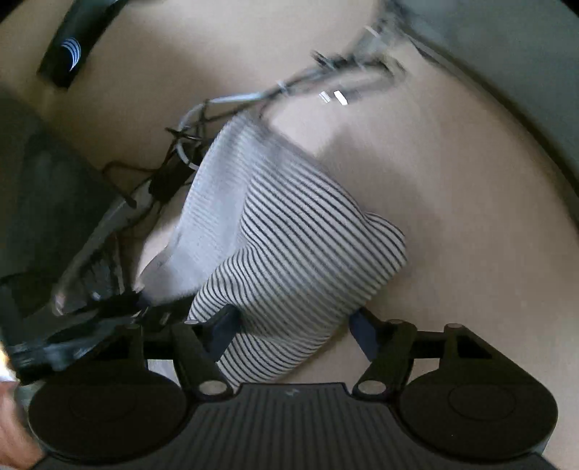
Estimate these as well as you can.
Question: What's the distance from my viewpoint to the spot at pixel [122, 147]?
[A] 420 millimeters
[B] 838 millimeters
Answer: A

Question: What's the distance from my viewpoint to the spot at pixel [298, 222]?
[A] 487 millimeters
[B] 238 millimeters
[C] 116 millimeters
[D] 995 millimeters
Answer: C

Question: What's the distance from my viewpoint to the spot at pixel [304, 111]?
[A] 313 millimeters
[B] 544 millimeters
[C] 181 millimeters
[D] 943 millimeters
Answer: A

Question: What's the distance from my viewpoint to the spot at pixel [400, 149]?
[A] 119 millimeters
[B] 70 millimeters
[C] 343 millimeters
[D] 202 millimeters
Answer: D

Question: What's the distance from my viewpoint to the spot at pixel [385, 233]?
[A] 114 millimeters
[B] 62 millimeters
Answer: A

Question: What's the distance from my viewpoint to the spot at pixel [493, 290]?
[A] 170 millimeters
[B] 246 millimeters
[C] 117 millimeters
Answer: C

